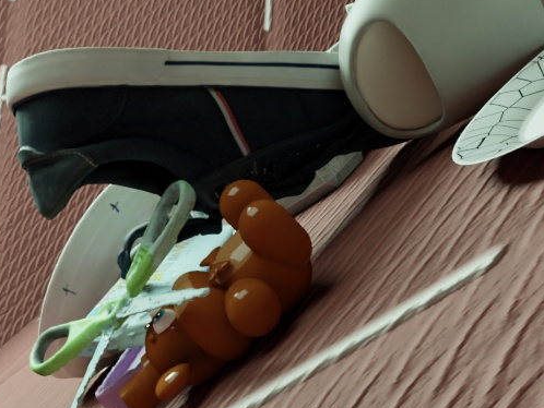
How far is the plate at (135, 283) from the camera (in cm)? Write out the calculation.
Edge pixels: (195, 197), (39, 375)
Physical size across the view: about 18.7 cm
Apparent size = sqrt((195 - 39)^2 + (375 - 197)^2) = 237 px
Focal length: about 1000 px
Depth = focal length * physical size / apparent size = 1000 * 18.7 / 237 = 78.9 cm
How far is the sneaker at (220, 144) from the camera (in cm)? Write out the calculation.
Edge pixels: (17, 136), (398, 142)
Physical size across the view: about 24.1 cm
Apparent size = sqrt((398 - 17)^2 + (142 - 136)^2) = 381 px
Depth = focal length * physical size / apparent size = 1000 * 24.1 / 381 = 63.3 cm
